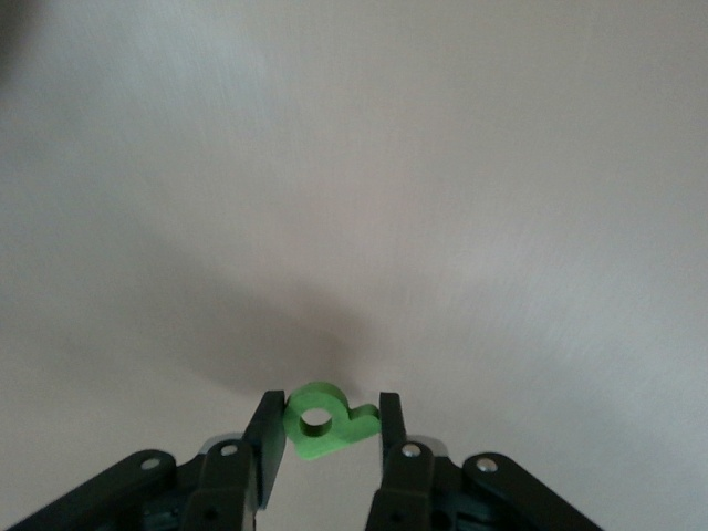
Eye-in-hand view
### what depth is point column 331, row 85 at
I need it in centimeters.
16.7 cm

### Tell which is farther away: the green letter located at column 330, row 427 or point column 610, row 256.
point column 610, row 256

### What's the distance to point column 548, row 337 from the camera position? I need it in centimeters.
18.5 cm

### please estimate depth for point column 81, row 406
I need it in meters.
0.183 m

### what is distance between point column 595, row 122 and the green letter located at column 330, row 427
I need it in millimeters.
158 mm

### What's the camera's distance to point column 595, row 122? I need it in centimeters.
17.2 cm

